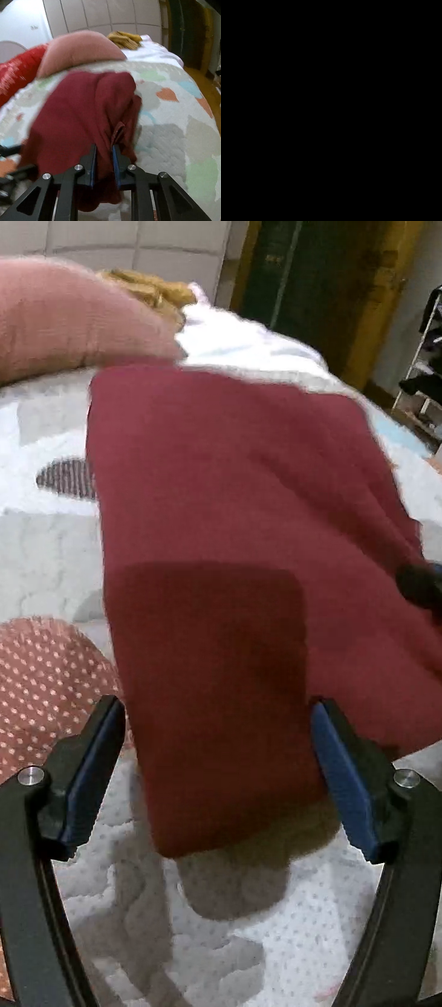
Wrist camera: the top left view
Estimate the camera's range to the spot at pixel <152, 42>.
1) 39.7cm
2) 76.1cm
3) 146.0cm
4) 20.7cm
2
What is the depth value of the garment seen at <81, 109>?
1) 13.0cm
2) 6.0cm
1
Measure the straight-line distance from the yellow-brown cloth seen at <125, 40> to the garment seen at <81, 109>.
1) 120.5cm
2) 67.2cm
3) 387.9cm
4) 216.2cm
2
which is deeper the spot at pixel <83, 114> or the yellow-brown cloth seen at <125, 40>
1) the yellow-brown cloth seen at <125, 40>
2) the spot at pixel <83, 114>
1
